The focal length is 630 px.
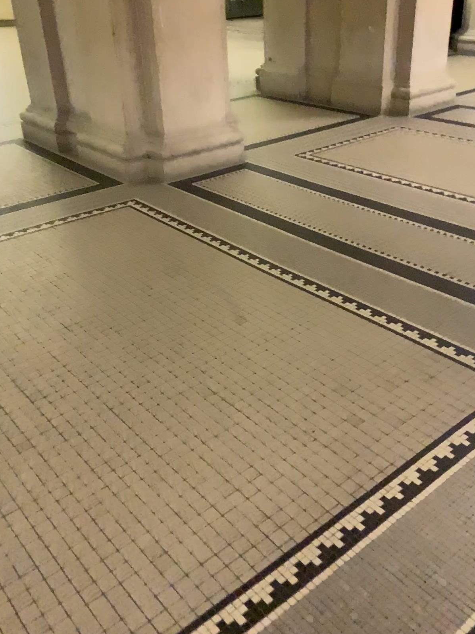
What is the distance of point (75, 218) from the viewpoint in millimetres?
3745

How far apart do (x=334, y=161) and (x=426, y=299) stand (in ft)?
6.77

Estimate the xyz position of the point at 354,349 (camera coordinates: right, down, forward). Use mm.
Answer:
(445, 124, 2373)

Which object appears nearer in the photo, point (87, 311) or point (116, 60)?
point (87, 311)

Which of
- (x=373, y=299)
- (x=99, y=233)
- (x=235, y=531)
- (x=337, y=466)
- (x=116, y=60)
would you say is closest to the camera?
(x=235, y=531)

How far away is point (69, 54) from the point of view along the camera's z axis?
15.8 ft

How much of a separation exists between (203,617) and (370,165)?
3.56 meters

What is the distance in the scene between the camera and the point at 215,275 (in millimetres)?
2988

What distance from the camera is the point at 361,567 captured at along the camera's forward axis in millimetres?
1539

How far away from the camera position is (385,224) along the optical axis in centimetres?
343

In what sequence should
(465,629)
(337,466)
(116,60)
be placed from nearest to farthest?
(465,629)
(337,466)
(116,60)

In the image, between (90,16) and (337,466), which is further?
(90,16)

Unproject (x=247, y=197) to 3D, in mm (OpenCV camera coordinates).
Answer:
(66, -744, 3917)

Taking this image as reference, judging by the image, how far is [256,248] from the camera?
3.25m

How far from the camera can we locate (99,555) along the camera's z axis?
1.61 meters

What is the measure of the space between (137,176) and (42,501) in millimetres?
2928

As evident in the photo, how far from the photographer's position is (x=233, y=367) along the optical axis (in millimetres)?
2310

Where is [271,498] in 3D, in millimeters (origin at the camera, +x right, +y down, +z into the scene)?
(95, 499, 1743)

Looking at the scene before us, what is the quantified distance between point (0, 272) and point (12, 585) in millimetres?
1916

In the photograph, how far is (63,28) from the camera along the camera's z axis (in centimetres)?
475

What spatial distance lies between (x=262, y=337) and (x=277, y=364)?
0.20m

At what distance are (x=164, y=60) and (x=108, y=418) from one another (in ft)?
9.22

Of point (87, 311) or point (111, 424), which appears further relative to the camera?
point (87, 311)
